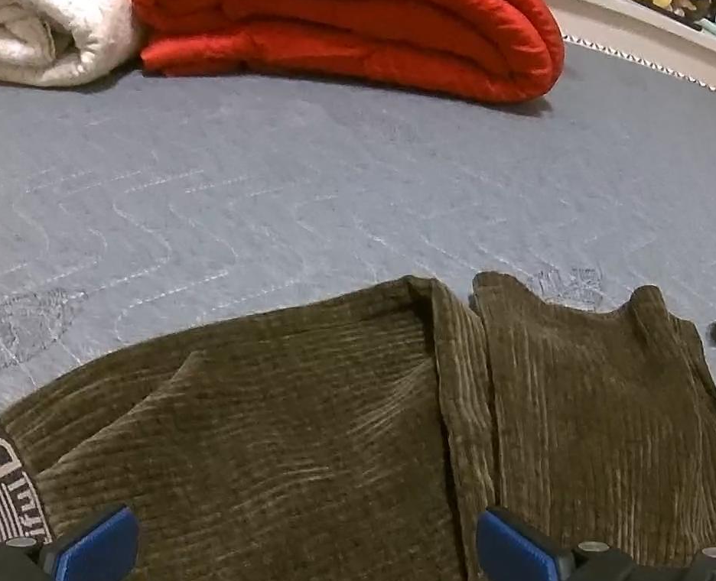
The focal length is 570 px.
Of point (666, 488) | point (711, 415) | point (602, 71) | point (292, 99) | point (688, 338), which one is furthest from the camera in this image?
point (602, 71)

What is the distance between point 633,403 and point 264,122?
0.485m

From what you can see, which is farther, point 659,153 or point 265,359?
point 659,153

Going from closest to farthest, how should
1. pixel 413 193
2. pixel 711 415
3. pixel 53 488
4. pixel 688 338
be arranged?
pixel 53 488, pixel 711 415, pixel 688 338, pixel 413 193

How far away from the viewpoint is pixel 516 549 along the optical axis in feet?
0.351

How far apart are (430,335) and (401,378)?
38 millimetres

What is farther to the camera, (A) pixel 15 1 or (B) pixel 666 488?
(A) pixel 15 1

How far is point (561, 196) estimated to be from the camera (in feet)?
1.953

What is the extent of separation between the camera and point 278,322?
352 mm

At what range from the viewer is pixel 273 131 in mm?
613

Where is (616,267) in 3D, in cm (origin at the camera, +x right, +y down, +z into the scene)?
(24.9, -2.9, 51.2)

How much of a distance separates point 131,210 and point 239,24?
0.363 m

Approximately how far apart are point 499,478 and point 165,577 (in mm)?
179

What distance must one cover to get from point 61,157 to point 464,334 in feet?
1.475

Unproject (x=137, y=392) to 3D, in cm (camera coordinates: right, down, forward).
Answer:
(-12.1, 5.4, 29.3)

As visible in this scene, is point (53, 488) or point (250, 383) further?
point (250, 383)

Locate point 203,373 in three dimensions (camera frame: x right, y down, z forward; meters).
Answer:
(-0.086, 0.045, 0.310)

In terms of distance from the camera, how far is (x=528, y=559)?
0.330 feet

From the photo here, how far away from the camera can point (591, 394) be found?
1.101ft

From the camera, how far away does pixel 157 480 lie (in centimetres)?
26.0

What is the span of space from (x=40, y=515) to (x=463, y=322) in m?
0.273

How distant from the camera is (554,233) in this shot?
535mm

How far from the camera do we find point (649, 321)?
0.405 m
